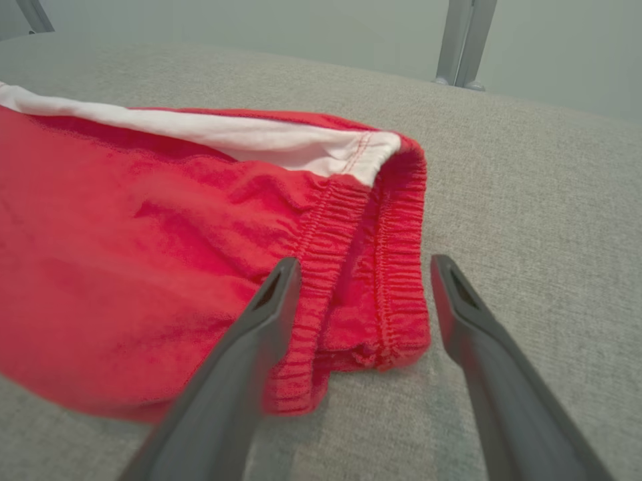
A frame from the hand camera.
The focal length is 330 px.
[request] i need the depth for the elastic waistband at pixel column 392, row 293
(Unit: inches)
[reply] 5.0 in from the camera.
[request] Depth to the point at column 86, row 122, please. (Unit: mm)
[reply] 217 mm.
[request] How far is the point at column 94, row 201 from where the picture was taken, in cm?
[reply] 18.2 cm.
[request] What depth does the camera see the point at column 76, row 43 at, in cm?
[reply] 38.6 cm.
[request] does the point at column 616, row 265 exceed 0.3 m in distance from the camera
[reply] No.
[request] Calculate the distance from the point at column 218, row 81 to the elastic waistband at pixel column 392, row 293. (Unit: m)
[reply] It's about 0.254 m.
